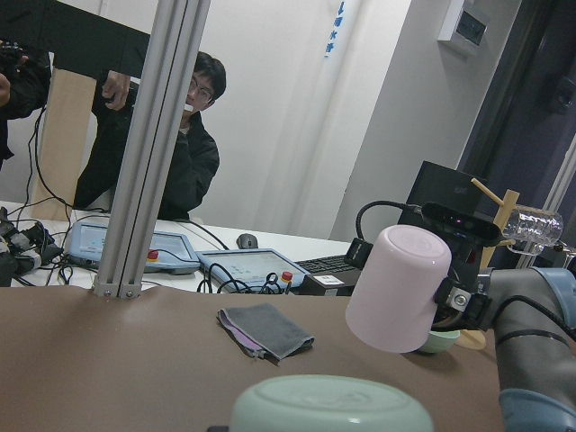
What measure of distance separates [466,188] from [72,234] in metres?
1.068

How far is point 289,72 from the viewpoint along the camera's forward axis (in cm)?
272.9

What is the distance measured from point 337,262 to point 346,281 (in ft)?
0.942

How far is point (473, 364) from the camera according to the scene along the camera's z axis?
2.673 ft

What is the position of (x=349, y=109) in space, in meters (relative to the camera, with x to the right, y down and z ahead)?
(0.377, -0.673, 2.581)

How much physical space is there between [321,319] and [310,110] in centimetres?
214.2

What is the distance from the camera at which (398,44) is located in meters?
2.366

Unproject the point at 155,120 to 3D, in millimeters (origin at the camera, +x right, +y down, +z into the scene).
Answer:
(-189, -140, 595)

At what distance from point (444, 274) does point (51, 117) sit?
107.3 centimetres

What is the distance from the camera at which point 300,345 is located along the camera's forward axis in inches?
26.57

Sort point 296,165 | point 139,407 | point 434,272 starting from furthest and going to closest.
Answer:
point 296,165, point 139,407, point 434,272

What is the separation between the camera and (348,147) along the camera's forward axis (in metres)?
2.563

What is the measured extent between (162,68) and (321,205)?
2157 mm

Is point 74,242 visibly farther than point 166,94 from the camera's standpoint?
Yes

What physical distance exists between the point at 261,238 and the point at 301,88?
62.06 inches

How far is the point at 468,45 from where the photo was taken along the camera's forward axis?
2.564 m

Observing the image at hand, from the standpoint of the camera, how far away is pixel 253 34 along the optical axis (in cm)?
252.4

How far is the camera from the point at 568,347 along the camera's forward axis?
1.403ft

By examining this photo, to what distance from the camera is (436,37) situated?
2.499 metres

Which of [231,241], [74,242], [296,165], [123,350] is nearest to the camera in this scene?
[123,350]

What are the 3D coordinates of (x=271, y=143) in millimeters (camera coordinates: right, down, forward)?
(-117, -512, 2857)

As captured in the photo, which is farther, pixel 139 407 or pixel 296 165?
pixel 296 165

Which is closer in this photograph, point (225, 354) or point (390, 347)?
point (390, 347)
